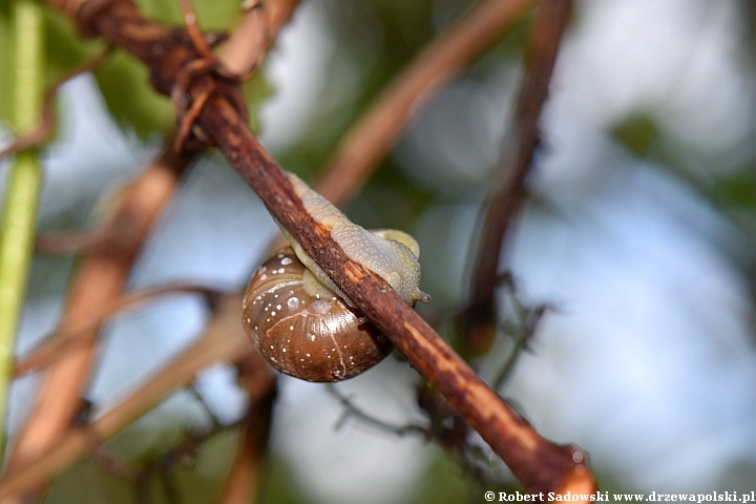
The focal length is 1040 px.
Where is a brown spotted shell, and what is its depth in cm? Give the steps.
Position in the image: (307, 324)
Endpoints: (250, 282), (366, 369)
Apparent span = √((366 − 250)² + (369 − 282)²) = 145 px
Physical span ≈ 1.8 cm
Distance from the camera = focal length × physical span ÷ apparent span = 1040 × 1.8 ÷ 145 = 12.9 cm
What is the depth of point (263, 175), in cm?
12.0
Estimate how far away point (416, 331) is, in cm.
10.6
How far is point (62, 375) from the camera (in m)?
0.159
